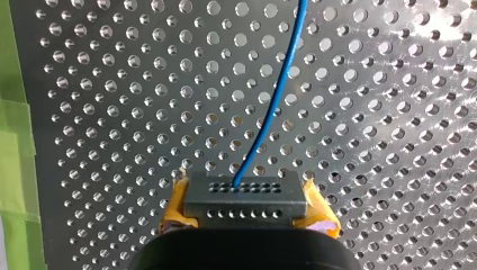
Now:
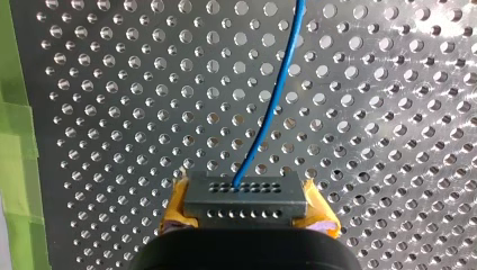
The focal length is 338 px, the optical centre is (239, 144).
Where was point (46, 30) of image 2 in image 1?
[45, 28]
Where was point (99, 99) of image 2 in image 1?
[98, 98]
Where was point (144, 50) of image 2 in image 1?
[144, 49]
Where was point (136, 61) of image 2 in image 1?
[136, 60]
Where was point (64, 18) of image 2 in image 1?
[64, 16]
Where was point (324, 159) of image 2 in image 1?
[322, 161]
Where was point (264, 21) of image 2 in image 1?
[265, 23]
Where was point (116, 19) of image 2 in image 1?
[116, 18]
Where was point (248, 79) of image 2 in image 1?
[247, 80]
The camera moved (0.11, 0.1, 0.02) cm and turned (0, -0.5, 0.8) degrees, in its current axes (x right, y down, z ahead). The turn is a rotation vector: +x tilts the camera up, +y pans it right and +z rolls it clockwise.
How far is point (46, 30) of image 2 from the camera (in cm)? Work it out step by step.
Match in image 1: (45, 28)
Lens distortion: small
With the camera's turn undone = (45, 28) rotated by (0, 0.5, -0.8) degrees = (47, 31)
Disparity in x = 47 - 46 = 1 px, too small to triangulate
Estimated depth ≈ 25.6 cm
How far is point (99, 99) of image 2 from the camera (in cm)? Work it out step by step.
Match in image 1: (98, 98)
Lens distortion: small
With the camera's turn undone = (98, 98) rotated by (0, 0.5, -0.8) degrees = (101, 100)
Disparity in x = 101 - 99 = 2 px, too small to triangulate
Estimated depth ≈ 27.1 cm
